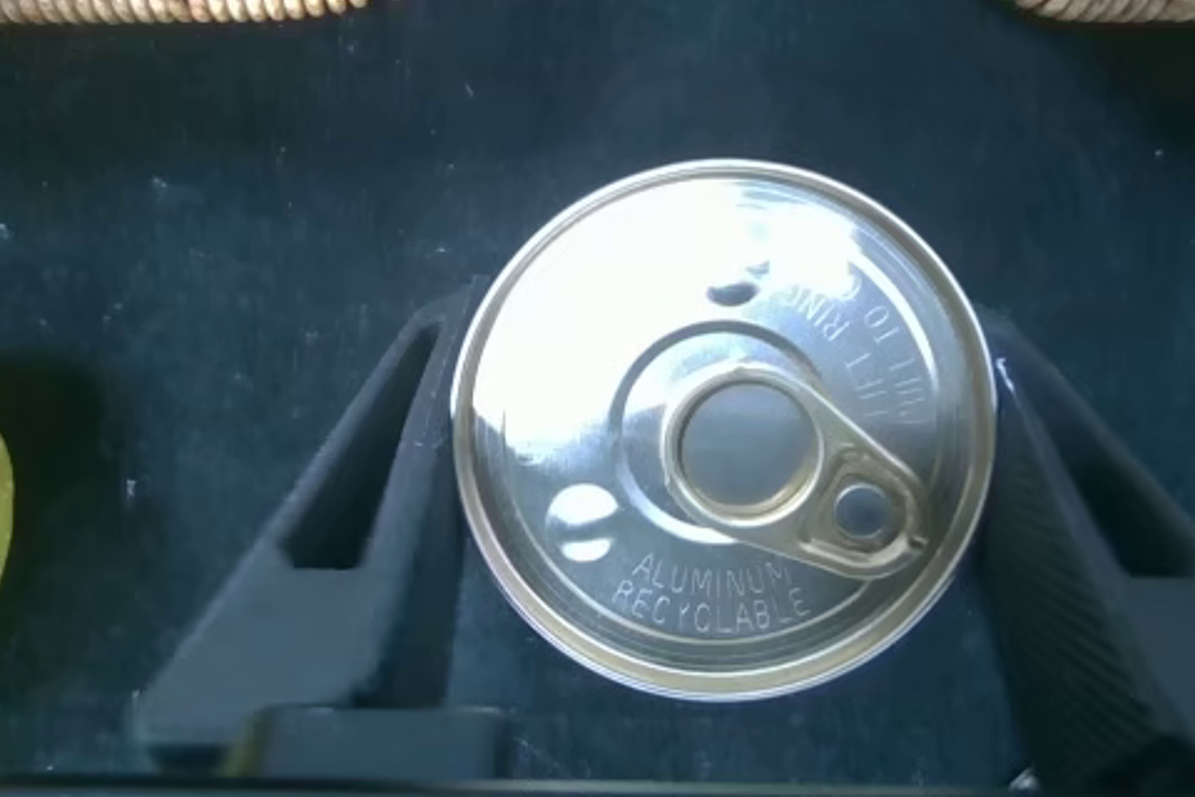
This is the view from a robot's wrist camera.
### Compared to 1 in, is the can wider? (Y/N)
Y.

